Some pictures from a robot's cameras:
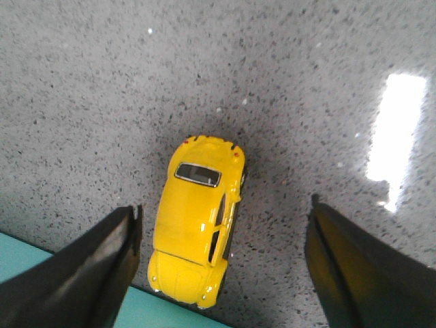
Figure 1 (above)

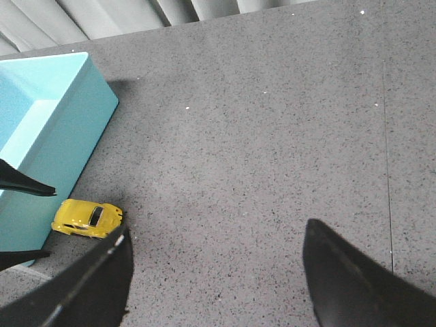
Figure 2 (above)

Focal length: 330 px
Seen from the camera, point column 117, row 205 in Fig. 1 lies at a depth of 242 millimeters.
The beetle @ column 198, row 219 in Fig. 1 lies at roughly 182 millimeters from the camera.
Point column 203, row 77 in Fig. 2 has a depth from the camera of 562 millimeters.
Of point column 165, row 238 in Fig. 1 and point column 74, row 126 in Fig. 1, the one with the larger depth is point column 74, row 126 in Fig. 1.
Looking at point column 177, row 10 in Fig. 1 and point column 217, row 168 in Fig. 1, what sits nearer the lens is point column 217, row 168 in Fig. 1.
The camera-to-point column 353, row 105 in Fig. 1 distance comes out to 194 millimeters.
